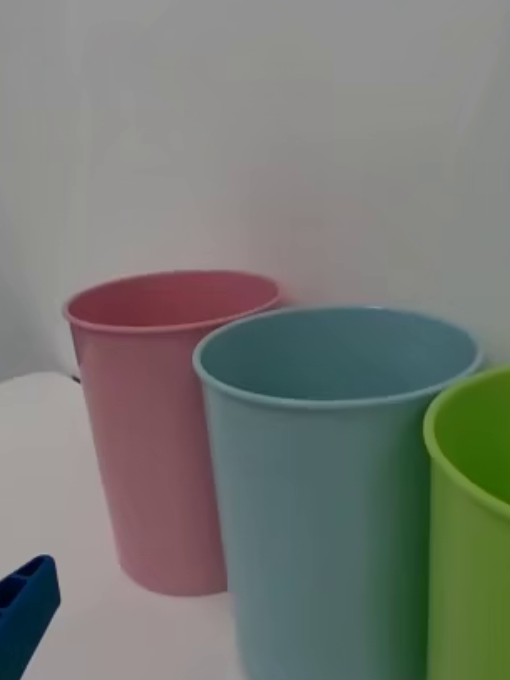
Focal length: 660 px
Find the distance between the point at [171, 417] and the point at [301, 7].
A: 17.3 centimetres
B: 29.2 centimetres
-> B: 29.2 centimetres
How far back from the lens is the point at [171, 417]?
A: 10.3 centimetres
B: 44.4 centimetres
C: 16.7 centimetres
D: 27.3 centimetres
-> B: 44.4 centimetres
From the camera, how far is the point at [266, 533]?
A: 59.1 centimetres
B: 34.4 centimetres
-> B: 34.4 centimetres
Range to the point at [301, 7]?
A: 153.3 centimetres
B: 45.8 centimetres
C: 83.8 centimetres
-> B: 45.8 centimetres
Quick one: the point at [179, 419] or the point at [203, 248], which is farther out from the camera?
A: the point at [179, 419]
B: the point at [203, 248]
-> B: the point at [203, 248]
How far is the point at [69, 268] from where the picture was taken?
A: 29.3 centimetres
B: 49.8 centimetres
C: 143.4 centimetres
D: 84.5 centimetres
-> D: 84.5 centimetres
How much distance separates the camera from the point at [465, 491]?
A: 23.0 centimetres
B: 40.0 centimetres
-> A: 23.0 centimetres
